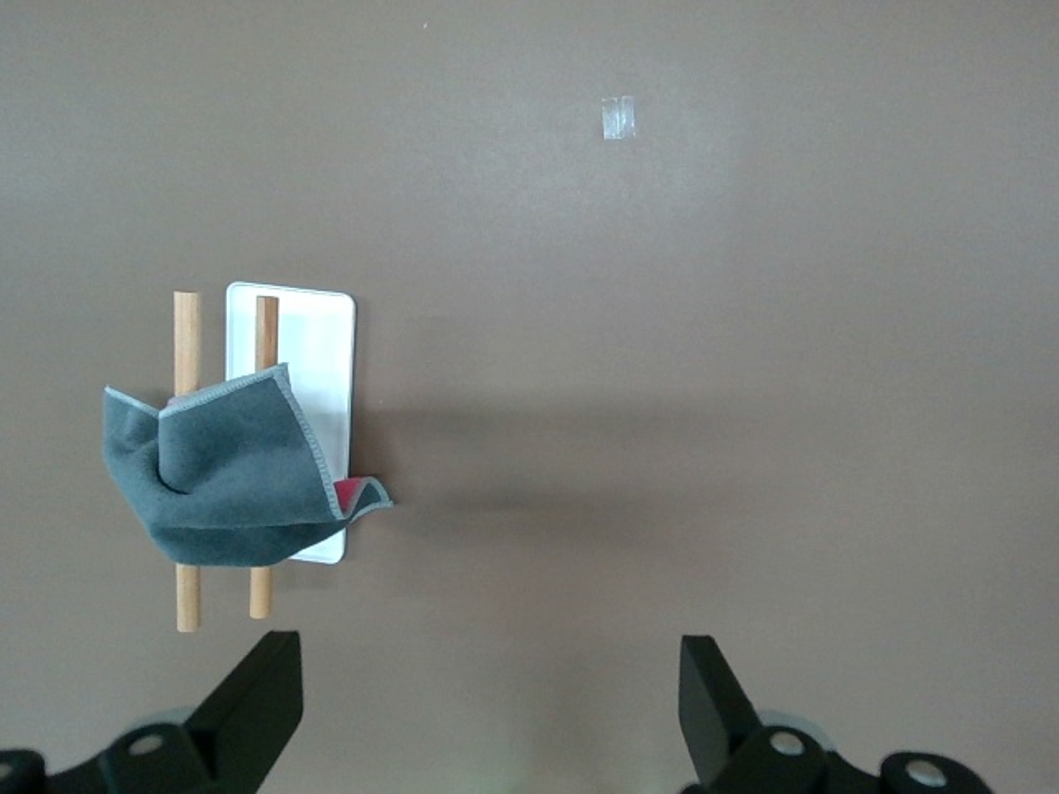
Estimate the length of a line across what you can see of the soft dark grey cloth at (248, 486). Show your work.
Actual size ≈ 13.5 cm
Endpoints: (234, 379), (259, 564)
Size in pixels = √((259 − 234)² + (564 − 379)²) = 187 px
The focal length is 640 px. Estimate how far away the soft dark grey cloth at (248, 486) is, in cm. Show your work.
Distance = focal length × actual size / size in pixels = 640 × 13.5 / 187 = 46.2 cm
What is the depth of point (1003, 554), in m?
0.559
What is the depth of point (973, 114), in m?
0.488
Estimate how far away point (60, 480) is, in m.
0.581
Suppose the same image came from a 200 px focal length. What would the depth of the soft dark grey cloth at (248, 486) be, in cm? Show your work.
Distance = focal length × actual size / size in pixels = 200 × 13.5 / 187 = 14.4 cm
